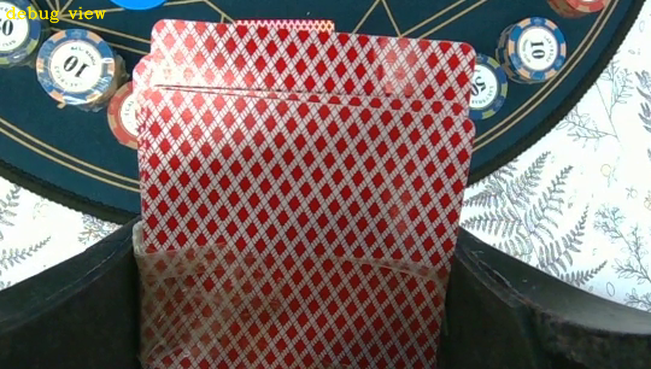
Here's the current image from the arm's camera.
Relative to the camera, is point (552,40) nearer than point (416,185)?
no
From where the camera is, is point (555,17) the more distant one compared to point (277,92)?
yes
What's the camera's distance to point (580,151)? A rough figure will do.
The depth is 367 millimeters.
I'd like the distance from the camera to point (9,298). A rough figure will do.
Around 81 millimeters.
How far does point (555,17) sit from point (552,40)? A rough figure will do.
Around 28 millimeters, point to point.
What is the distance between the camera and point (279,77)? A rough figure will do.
It's roughly 99 millimeters from the lens.
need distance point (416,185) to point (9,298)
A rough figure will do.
About 75 millimeters apart.
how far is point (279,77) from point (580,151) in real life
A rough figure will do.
Somewhere around 325 millimeters.
